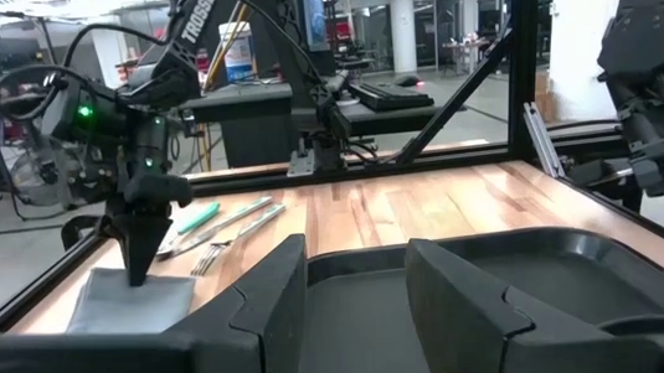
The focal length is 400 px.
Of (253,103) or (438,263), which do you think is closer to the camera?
(438,263)

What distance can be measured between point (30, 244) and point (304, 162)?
9.119 feet

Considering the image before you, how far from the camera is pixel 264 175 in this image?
2.702ft

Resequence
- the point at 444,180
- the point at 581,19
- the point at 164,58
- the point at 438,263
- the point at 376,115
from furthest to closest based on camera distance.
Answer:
1. the point at 581,19
2. the point at 376,115
3. the point at 444,180
4. the point at 164,58
5. the point at 438,263

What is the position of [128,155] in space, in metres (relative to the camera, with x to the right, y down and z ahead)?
(-0.230, -0.035, 0.444)

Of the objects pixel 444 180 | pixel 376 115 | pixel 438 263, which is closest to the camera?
pixel 438 263

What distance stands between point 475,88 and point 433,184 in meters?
0.20

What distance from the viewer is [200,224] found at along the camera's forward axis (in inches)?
25.21

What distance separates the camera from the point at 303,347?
1.147 feet

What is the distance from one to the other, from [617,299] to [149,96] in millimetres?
514

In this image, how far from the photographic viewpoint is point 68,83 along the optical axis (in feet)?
1.34

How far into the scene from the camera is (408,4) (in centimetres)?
441.2

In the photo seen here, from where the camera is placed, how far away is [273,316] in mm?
64

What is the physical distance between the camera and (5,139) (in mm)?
3361

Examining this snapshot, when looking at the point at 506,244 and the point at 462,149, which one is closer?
the point at 506,244

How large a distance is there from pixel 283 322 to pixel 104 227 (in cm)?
49.5

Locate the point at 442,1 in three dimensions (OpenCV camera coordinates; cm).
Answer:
(120.9, -203.2, 440.4)

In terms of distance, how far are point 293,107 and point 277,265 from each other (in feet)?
2.18

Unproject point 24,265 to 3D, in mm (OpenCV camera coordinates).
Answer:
(-1890, 488, 2388)

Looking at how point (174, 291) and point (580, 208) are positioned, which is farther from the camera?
point (580, 208)

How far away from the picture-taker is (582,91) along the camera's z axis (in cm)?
343.8

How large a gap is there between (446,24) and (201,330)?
16.161 feet

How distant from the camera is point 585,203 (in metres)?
0.56
